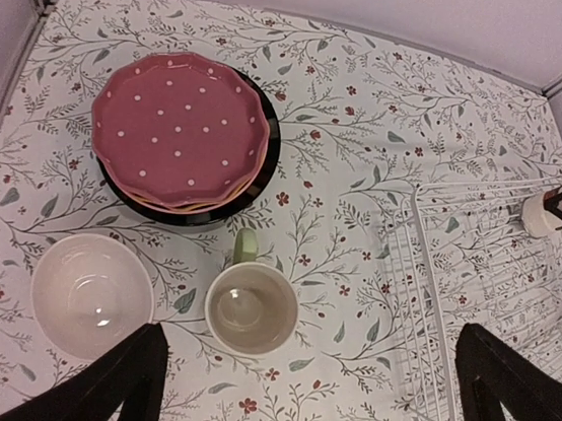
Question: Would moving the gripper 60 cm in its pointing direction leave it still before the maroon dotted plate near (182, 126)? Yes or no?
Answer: No.

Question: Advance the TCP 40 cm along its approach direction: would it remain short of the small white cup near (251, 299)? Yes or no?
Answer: No.

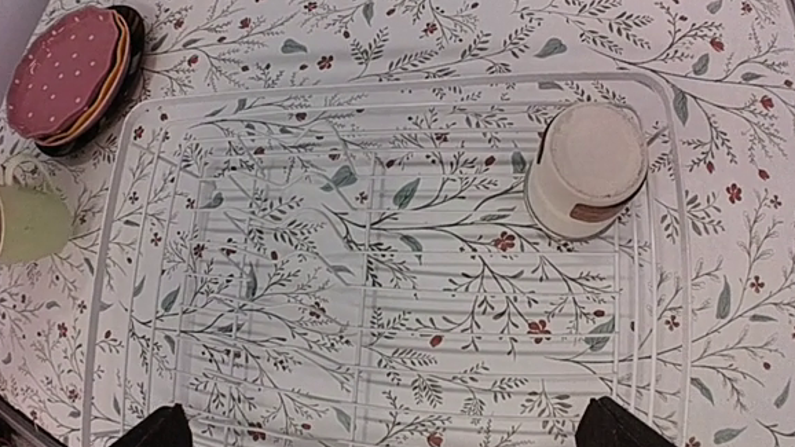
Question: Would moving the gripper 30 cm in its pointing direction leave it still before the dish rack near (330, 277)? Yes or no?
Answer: No.

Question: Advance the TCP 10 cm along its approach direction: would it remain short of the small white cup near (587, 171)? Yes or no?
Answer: Yes.

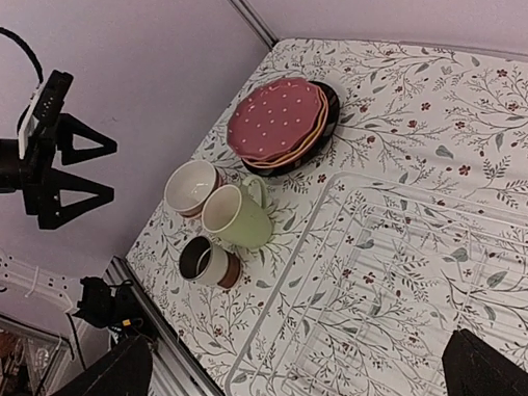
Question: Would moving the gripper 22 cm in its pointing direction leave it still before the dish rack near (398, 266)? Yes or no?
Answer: Yes.

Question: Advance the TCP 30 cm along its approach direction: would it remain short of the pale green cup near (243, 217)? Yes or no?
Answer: Yes.

